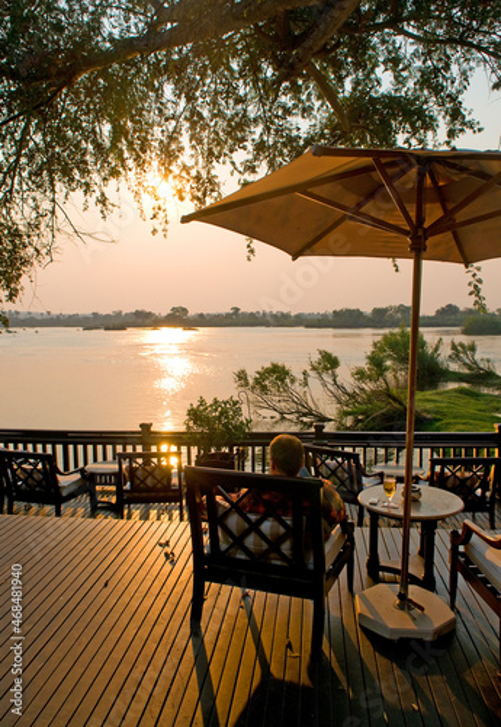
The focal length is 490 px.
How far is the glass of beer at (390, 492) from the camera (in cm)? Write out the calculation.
Edge pixels: (391, 476), (390, 507)
Real size ≈ 20.0 cm
Apparent size = √((391 − 390)² + (507 − 476)²) = 31 px
Distance = focal length × real size ÷ apparent size = 490 × 20.0 ÷ 31 = 316.1 cm
